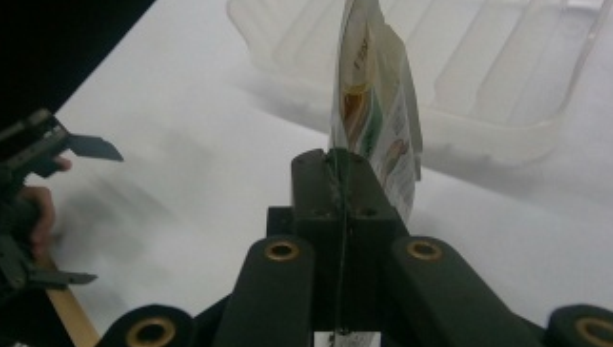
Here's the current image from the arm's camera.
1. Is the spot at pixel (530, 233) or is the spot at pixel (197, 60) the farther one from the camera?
the spot at pixel (197, 60)
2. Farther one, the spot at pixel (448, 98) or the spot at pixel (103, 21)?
the spot at pixel (103, 21)
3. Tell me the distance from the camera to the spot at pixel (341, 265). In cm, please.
8.0 cm
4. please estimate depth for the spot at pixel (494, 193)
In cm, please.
24.9 cm
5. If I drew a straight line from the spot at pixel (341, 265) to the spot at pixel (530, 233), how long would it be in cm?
19.0 cm
